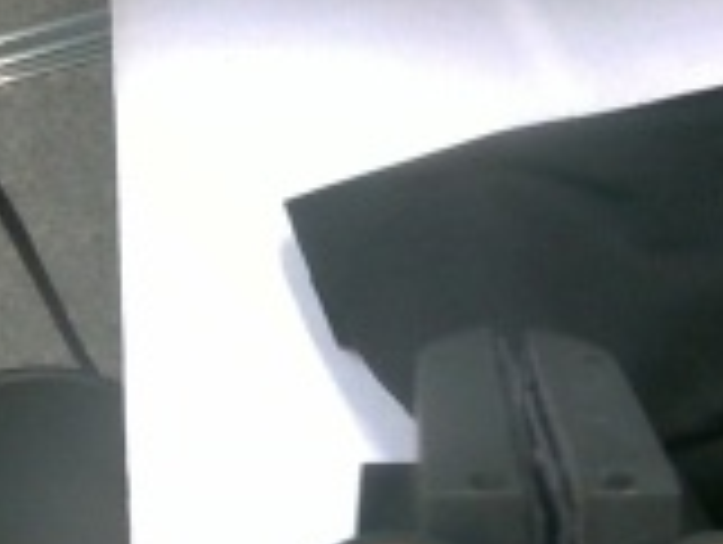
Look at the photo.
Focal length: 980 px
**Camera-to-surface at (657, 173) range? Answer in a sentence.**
That's 14cm.

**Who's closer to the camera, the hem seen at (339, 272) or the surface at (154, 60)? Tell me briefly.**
Closer: the hem seen at (339, 272)

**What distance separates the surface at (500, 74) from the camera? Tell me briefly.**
Around 17cm.

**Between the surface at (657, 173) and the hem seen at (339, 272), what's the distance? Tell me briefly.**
Looks like 5cm.

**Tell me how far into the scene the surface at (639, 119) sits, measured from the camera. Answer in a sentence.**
It's 15cm away.

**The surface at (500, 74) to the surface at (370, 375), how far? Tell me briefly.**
Somewhere around 6cm.

